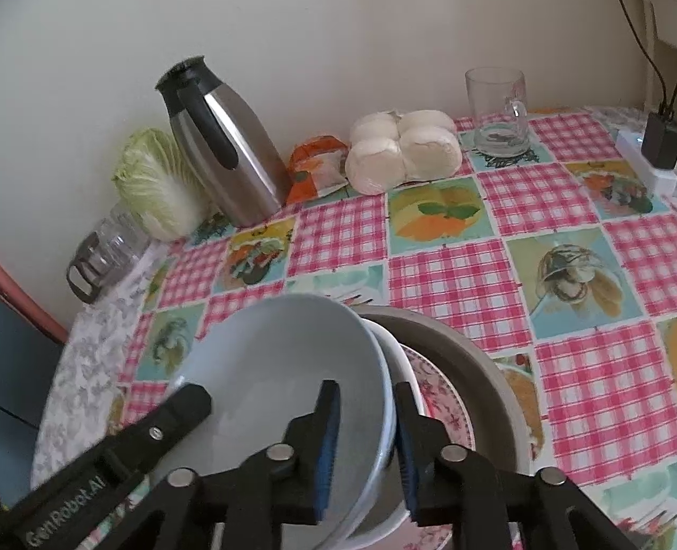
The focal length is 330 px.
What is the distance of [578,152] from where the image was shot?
0.345 m

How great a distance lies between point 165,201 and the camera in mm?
480

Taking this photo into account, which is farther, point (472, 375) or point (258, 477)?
point (472, 375)

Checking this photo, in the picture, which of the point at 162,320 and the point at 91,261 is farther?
the point at 91,261

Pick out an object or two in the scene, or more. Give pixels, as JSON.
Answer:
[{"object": "white bowl", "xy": [393, 352]}]

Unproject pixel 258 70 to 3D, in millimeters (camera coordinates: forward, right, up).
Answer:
(483, -145, 361)

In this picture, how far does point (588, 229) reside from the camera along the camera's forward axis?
270mm

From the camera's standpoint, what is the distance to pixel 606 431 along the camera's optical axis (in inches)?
6.26

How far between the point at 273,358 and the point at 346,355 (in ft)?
0.132

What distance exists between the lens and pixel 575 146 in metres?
0.356

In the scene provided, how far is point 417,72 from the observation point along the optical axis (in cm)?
47.2

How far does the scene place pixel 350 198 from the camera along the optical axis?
44.1cm

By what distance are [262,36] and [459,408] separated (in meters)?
0.585

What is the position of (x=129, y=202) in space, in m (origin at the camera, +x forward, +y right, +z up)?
(0.465, -0.353, 0.129)

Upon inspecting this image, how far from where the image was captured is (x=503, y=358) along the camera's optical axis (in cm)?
23.3

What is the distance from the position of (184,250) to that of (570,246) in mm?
572

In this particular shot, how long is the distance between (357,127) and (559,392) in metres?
0.407

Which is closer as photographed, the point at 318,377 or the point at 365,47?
the point at 318,377
